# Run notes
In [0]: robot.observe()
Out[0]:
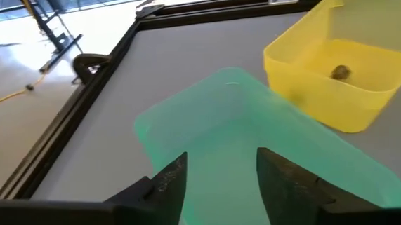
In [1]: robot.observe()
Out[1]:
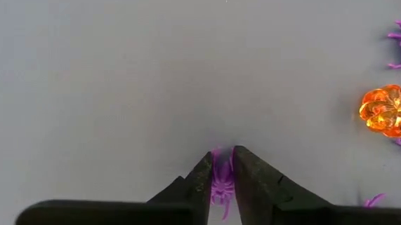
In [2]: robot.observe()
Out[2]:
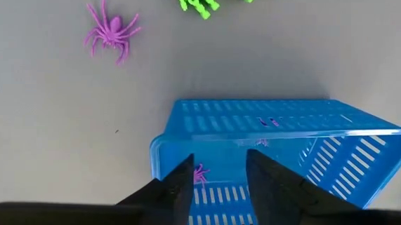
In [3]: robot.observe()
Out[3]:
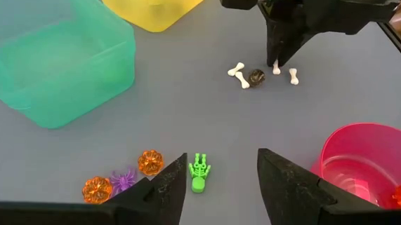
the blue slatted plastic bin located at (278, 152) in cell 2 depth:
20 centimeters
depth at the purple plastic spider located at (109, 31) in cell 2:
13 centimeters
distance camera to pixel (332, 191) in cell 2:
19 centimeters
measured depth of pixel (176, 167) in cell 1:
10 centimeters
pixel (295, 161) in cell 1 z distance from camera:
10 centimeters
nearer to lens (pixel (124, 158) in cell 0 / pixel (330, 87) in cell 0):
Pixel (330, 87) in cell 0
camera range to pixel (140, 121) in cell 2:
16 centimeters
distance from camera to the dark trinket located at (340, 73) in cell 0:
28 centimeters
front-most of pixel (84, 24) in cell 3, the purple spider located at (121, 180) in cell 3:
The purple spider located at (121, 180) in cell 3
